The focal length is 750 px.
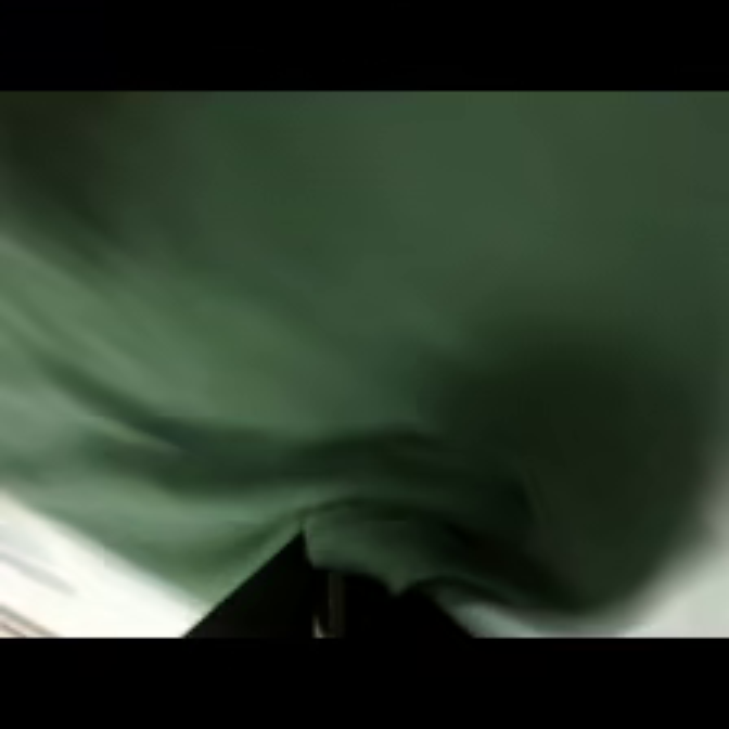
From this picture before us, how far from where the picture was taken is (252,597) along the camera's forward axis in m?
0.15

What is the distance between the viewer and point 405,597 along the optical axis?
148mm
